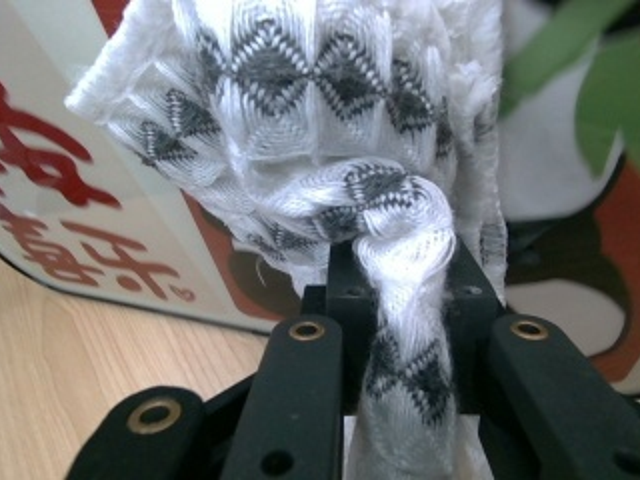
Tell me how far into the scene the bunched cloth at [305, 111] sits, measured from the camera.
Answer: 74 mm
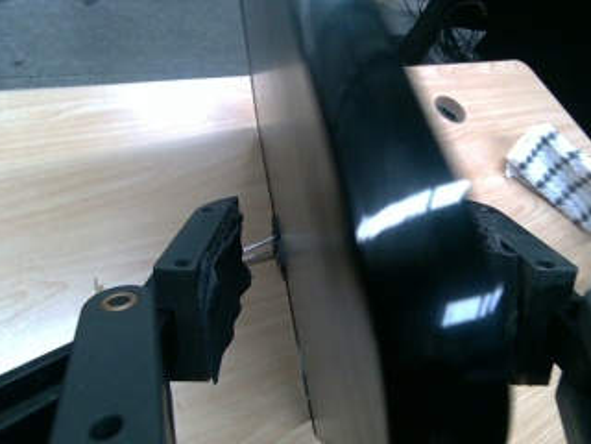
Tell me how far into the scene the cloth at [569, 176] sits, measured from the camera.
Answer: 492 mm
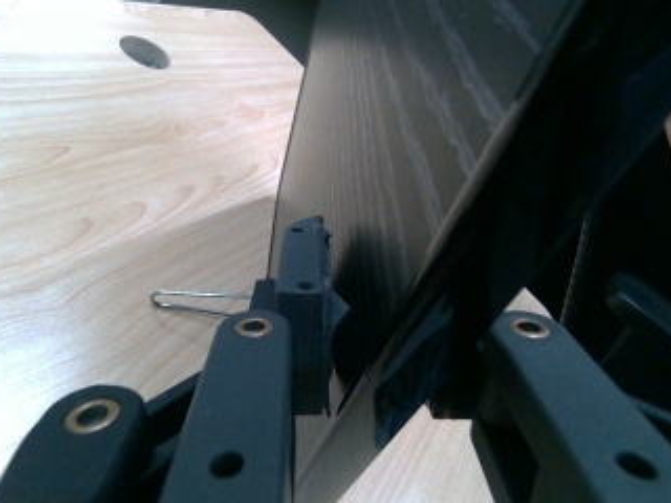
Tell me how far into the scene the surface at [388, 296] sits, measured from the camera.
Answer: 74 mm
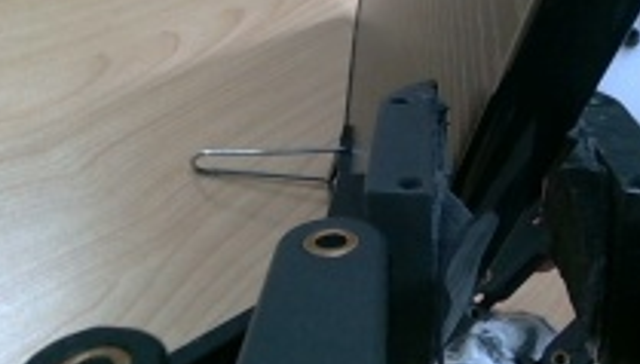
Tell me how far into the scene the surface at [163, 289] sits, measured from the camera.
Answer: 284 mm
